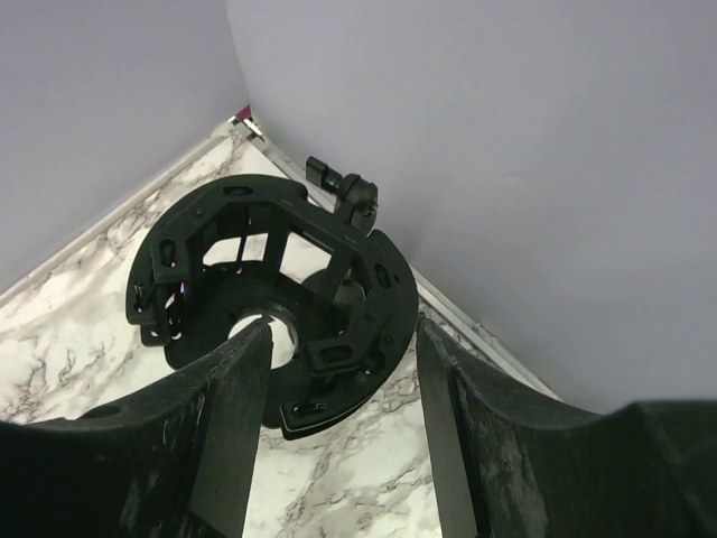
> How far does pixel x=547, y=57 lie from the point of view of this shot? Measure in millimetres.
approx. 230mm
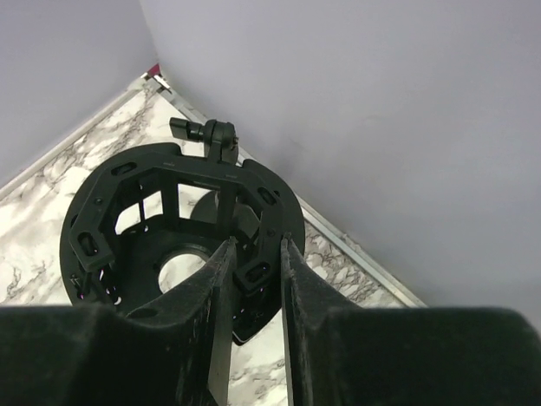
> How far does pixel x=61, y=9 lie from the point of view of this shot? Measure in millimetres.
approx. 349mm
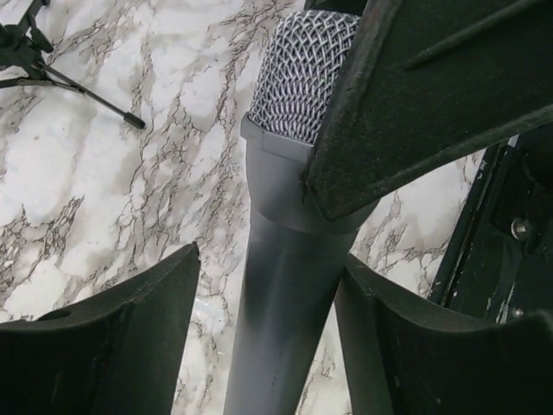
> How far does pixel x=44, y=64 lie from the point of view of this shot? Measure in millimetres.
approx. 318mm
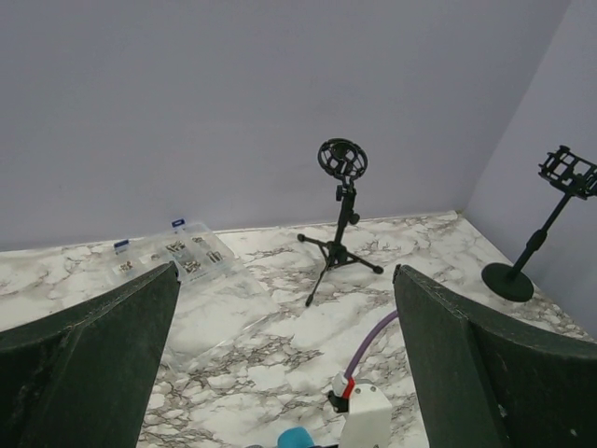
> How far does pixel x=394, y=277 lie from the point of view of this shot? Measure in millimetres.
approx. 745mm
